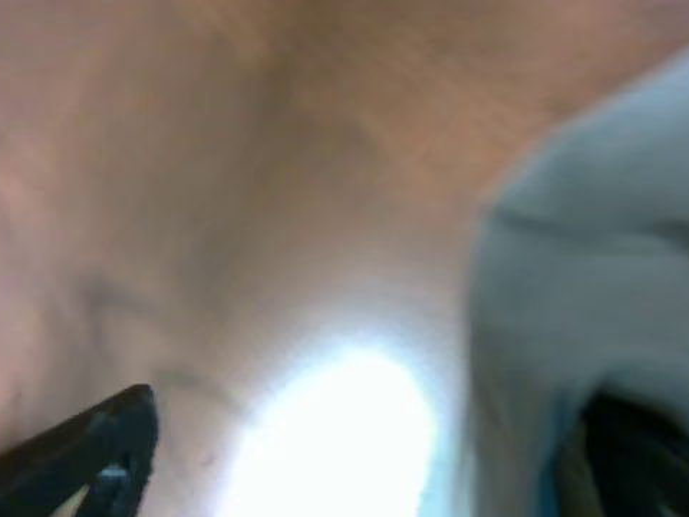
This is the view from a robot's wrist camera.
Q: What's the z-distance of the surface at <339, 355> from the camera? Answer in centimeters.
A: 28.3 cm.
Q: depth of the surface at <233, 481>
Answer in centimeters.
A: 30.1 cm.
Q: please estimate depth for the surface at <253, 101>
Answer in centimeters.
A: 32.9 cm.
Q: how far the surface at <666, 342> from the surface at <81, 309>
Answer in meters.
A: 0.390 m.
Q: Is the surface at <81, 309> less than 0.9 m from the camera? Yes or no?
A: Yes.
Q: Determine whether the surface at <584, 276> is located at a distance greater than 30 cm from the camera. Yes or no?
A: No.
